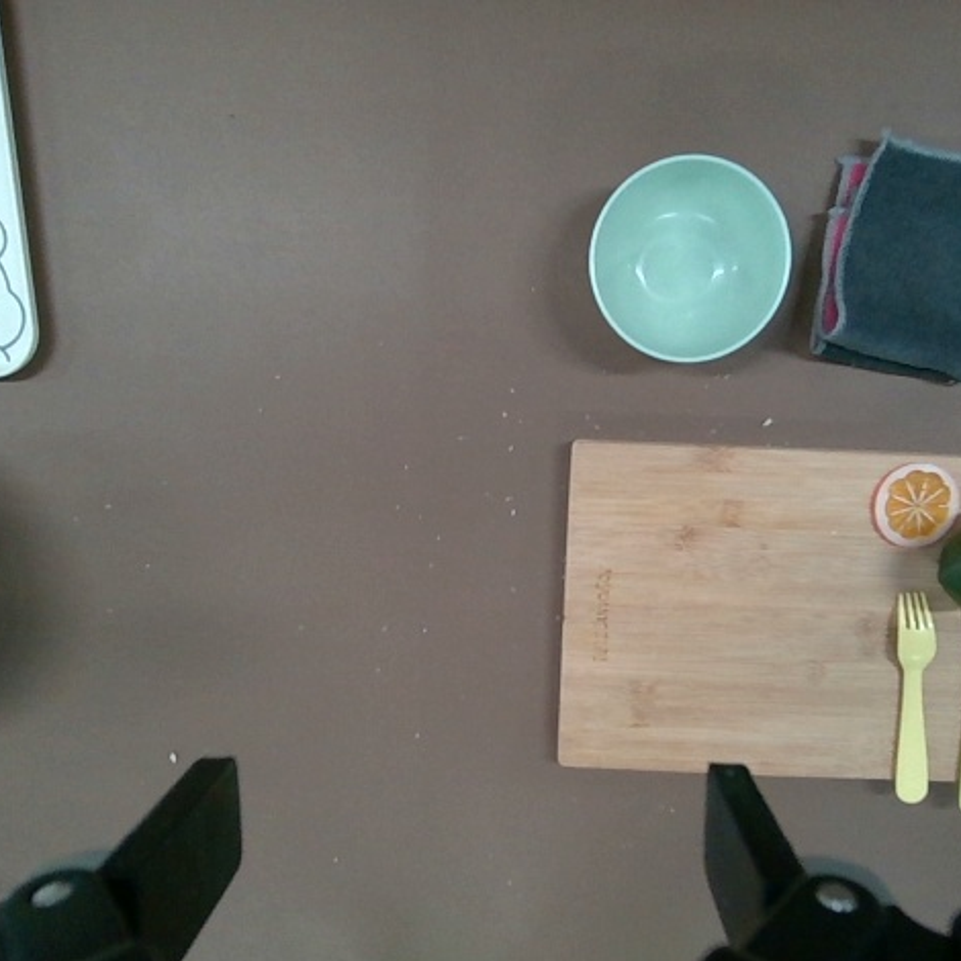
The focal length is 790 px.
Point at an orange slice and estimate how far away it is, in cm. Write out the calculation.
Location: (917, 501)
Opposite edges: (874, 505), (957, 505)
Size in the image = 957 − 874 = 83 px
Physical size ≈ 5.6 cm
Distance from the camera = focal length × physical size / size in the image = 790 × 5.6 / 83 = 53.3 cm
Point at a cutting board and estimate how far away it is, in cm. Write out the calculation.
Location: (735, 581)
Opposite edges: (801, 776), (815, 451)
Size in the image = √((815 − 801)² + (776 − 451)²) = 325 px
Physical size ≈ 23.5 cm
Distance from the camera = focal length × physical size / size in the image = 790 × 23.5 / 325 = 57.1 cm
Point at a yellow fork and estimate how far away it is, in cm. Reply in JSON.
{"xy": [917, 634], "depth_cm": 53.4}
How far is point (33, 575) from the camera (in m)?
0.570
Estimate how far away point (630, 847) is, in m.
0.595
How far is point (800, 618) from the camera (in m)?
0.545
